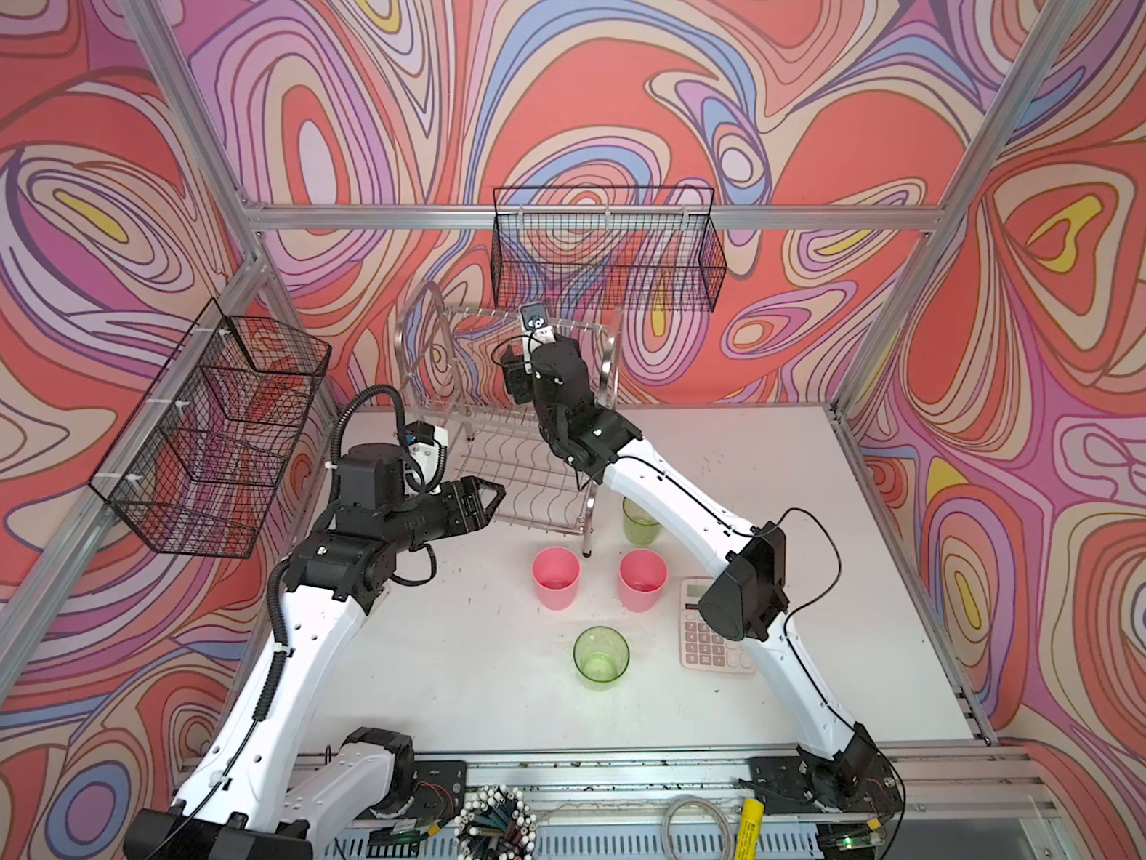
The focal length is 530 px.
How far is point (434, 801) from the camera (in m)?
0.73
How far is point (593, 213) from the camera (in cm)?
90.9
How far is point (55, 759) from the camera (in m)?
0.58
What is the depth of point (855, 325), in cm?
113.1
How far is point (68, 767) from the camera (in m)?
0.59
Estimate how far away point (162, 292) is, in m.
0.75
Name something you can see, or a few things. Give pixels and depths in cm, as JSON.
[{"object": "near green translucent cup", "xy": [602, 652], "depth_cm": 86.0}, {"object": "bundle of coloured cables", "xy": [495, 818], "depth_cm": 60.1}]
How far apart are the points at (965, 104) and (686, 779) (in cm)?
110.3
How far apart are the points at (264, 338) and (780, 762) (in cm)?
109.8
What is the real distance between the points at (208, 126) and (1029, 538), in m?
1.36
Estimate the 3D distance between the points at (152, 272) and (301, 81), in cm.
35.4
